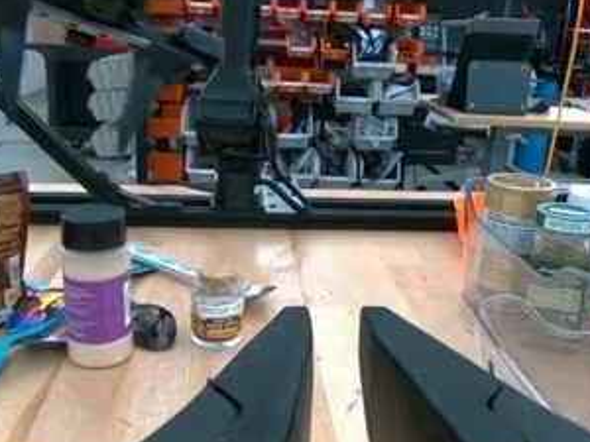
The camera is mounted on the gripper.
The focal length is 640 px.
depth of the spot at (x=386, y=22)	7.3 feet
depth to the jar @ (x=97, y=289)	1.4 feet
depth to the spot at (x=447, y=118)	7.4 feet
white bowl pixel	not in this picture
